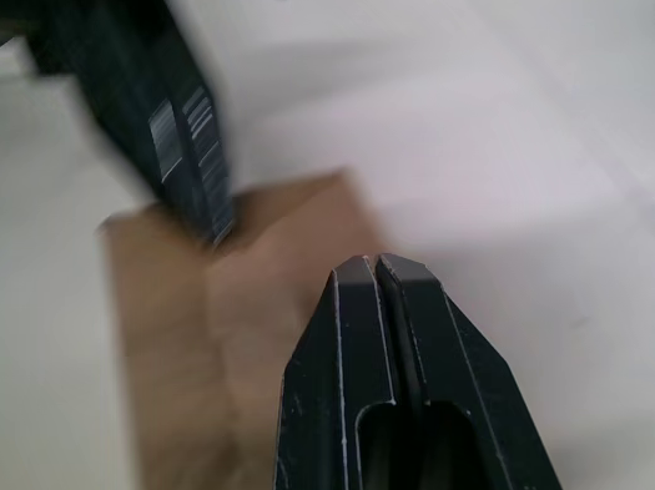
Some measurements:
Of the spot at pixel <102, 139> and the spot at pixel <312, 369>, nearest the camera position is the spot at pixel <312, 369>.
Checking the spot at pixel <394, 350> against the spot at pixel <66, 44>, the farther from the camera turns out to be the spot at pixel <66, 44>.
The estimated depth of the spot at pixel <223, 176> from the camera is 125 millimeters.
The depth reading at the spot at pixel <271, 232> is 133 millimeters.
